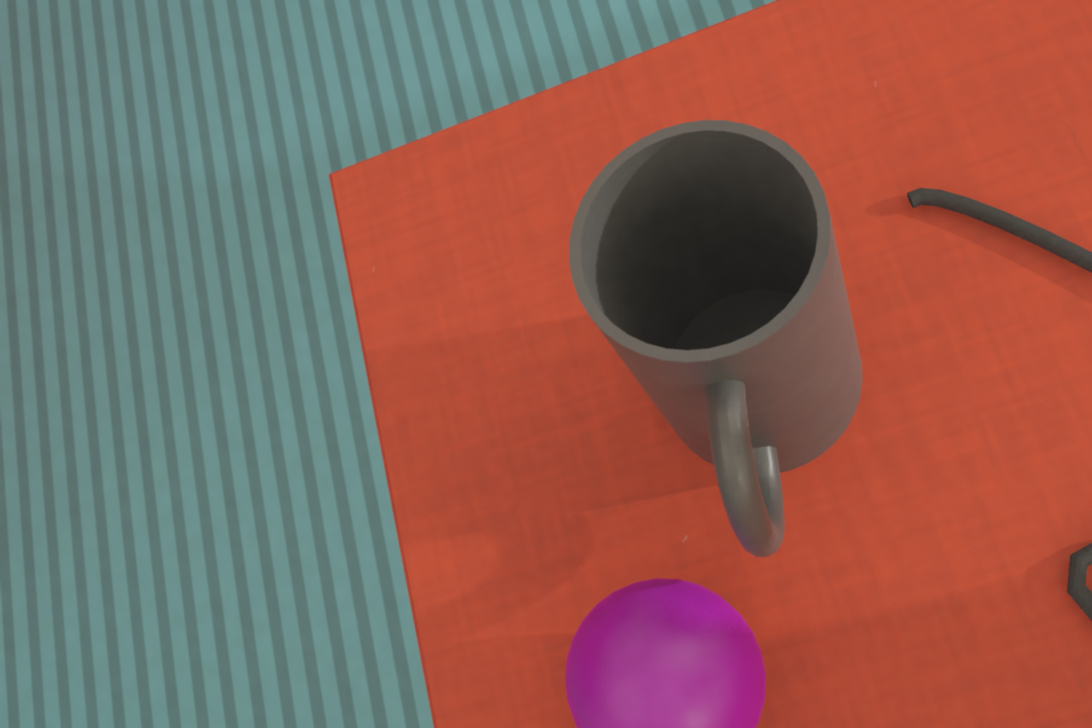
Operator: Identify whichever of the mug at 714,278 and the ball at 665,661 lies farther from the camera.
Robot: The mug is further.
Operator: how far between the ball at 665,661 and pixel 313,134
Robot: Best guess: 1049 mm.
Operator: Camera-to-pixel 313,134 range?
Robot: Maybe 1295 mm.
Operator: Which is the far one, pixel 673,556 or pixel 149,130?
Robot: It would be pixel 149,130.
